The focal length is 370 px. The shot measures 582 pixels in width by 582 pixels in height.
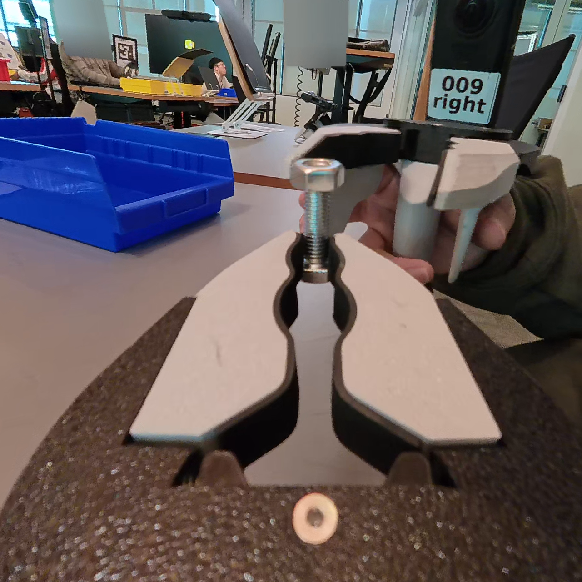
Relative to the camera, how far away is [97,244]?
0.407 metres

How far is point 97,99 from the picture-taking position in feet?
10.340

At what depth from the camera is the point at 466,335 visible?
8.2 cm

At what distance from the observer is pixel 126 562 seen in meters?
0.049

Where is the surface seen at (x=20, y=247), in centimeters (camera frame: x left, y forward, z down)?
(27.9, 40.2, -4.8)

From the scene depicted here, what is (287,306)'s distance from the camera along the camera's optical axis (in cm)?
10.1

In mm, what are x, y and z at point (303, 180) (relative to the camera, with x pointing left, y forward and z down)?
(-5, 119, -37)

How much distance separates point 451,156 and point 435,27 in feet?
0.438

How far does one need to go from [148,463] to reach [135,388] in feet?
0.054

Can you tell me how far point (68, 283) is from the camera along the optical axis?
344 mm

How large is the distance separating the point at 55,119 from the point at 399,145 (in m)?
0.596

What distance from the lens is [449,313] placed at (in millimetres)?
87

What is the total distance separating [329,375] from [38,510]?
0.686ft

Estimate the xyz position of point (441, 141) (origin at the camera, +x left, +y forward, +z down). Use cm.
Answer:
(-8.3, 18.8, -8.2)

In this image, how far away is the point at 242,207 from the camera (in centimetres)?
58.3

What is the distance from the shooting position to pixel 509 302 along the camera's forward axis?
10.47 inches
